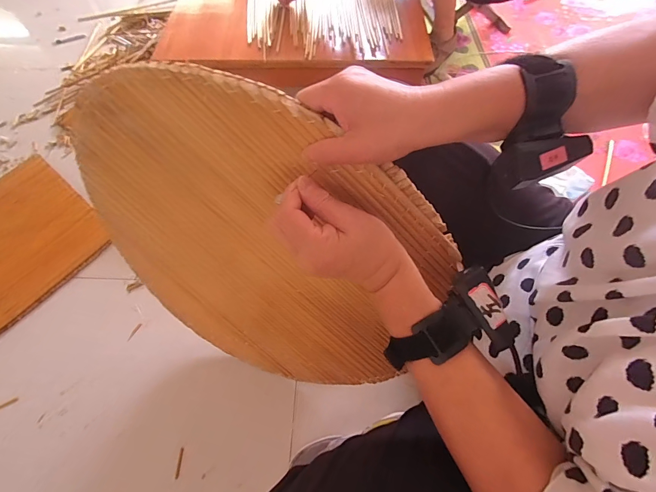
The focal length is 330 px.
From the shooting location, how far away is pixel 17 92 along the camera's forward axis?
3.737 feet

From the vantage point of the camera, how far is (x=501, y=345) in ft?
0.91

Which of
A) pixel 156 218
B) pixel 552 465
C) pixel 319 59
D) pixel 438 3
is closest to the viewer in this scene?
pixel 552 465

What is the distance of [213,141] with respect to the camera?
33.3 cm

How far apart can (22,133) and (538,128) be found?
1404mm

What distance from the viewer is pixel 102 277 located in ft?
2.64

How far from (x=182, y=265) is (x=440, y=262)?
0.40 m

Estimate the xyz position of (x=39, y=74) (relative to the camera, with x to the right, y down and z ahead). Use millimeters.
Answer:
(-1024, -610, 1171)

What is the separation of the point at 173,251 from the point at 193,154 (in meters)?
0.22

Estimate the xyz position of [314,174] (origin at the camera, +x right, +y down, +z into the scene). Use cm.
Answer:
(-1.3, -6.8, 31.2)

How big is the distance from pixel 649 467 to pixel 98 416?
2.826ft

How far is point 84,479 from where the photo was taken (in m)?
0.64

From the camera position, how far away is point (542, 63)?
249 millimetres

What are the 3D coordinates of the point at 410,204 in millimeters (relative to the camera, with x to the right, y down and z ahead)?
(77, -39, 306)

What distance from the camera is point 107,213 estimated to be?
21.26 inches

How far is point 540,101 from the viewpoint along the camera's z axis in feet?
0.81

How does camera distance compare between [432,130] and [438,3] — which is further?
[438,3]

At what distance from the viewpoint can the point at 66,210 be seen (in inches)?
35.46

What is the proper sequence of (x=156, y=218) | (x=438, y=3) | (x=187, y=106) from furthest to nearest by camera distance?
(x=438, y=3) > (x=156, y=218) > (x=187, y=106)

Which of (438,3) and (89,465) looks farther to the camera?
(438,3)

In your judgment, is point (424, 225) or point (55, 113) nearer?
point (424, 225)

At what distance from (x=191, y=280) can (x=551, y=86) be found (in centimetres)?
53.7

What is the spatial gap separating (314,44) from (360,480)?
909mm
